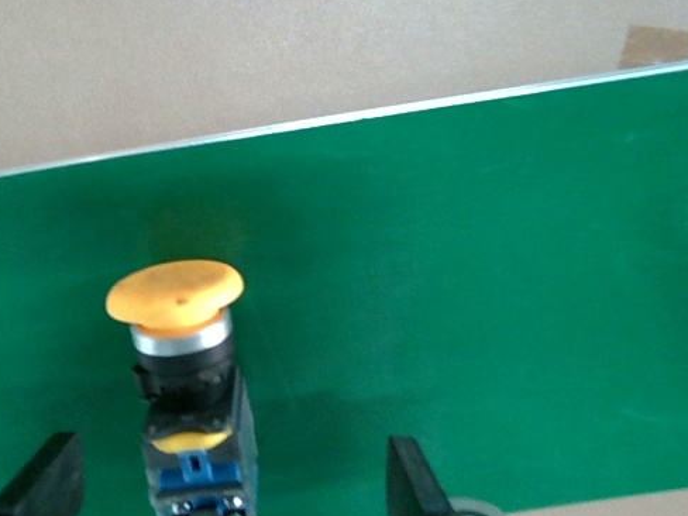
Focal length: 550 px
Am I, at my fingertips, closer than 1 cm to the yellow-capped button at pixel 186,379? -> no
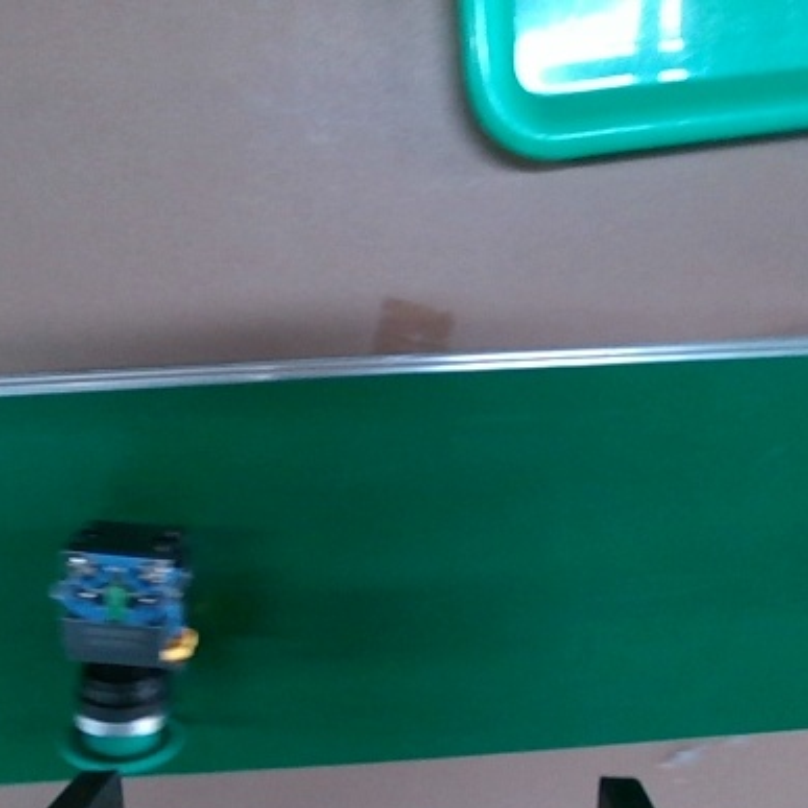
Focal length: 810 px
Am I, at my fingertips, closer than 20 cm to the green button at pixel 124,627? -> yes
